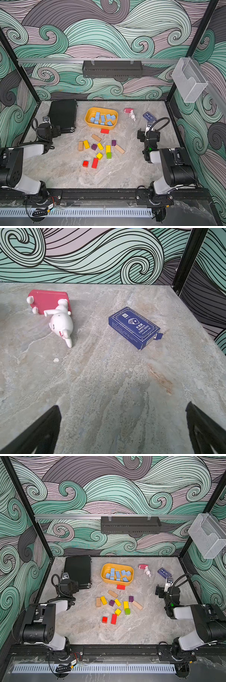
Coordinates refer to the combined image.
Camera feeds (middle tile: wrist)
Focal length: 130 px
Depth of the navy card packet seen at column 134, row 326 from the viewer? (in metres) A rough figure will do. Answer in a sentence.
In camera coordinates, the navy card packet seen at column 134, row 326 has a depth of 0.26 metres.
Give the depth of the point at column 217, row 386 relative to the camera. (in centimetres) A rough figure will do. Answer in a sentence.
In camera coordinates, the point at column 217, row 386 has a depth of 21 centimetres.
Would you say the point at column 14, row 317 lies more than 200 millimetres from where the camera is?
yes
